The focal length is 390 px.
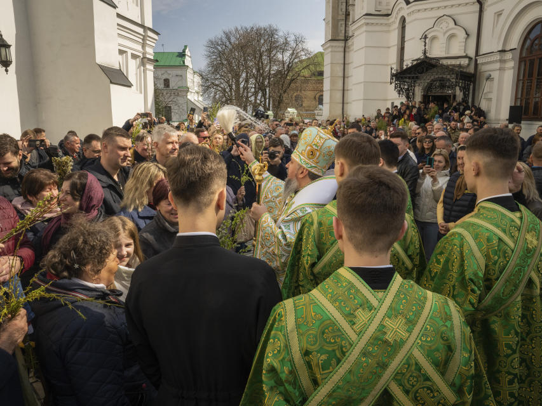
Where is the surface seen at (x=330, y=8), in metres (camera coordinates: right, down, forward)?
(4.85, -16.02, 31.71)

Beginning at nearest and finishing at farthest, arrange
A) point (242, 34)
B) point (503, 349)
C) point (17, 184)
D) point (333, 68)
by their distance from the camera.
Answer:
1. point (503, 349)
2. point (17, 184)
3. point (333, 68)
4. point (242, 34)

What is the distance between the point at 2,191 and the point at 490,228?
14.7ft

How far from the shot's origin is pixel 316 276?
2472mm

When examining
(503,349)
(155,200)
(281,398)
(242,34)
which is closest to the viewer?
(281,398)

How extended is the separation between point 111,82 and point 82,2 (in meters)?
2.41

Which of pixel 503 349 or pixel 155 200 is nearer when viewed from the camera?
pixel 503 349

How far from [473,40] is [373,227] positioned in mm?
21694

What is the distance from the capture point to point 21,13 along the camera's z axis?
36.4 feet

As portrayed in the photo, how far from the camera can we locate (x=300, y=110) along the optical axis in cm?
5868

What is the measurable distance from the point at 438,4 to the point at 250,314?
77.5ft

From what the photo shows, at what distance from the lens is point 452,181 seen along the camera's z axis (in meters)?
4.71

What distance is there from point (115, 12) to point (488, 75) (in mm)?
16071

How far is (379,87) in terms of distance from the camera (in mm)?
26173

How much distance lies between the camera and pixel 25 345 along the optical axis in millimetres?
2028

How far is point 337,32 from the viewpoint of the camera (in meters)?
31.3

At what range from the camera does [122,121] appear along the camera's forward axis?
43.4ft

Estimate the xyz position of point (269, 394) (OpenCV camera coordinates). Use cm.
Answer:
(-1, 73, 146)

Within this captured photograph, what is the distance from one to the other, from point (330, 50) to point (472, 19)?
1319 cm

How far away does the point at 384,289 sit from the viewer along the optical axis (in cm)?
147

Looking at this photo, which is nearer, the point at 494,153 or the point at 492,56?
the point at 494,153

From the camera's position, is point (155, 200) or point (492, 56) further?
point (492, 56)

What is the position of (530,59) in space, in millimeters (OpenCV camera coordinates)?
(10575, -5831, 15726)
